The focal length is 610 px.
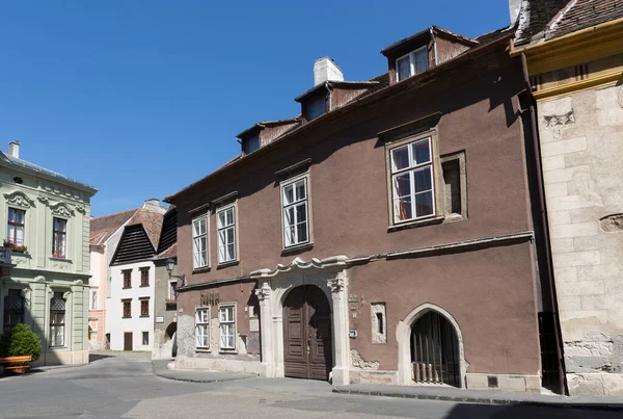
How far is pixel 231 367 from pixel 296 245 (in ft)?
17.5

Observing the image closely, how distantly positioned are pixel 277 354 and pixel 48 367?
1475cm

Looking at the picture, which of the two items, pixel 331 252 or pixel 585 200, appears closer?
pixel 585 200

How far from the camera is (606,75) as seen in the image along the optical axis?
11.0 m

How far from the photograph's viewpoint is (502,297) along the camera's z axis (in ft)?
38.4

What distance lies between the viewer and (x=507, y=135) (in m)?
11.9

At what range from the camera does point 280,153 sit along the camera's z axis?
59.7 feet

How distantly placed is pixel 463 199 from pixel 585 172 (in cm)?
244

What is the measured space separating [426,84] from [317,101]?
472 centimetres

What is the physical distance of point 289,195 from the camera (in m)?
17.9

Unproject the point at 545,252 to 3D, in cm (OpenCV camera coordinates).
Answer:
(438, 80, 1132)

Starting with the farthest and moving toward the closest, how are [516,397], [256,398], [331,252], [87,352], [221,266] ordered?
[87,352] → [221,266] → [331,252] → [256,398] → [516,397]

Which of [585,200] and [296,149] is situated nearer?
[585,200]

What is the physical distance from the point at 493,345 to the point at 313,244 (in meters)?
6.14

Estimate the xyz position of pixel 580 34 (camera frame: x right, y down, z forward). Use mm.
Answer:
(4921, -3186, 11062)

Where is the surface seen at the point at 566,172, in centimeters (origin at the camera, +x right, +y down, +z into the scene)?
(475, -70, 1128)

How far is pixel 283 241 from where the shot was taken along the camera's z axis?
58.4ft

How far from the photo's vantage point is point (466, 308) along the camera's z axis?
12.3m

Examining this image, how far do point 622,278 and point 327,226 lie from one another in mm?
7476

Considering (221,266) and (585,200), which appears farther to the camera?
(221,266)

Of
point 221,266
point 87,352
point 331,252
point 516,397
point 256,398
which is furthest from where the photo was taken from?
point 87,352

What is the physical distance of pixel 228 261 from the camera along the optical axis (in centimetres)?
2050

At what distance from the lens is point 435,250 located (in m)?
12.9
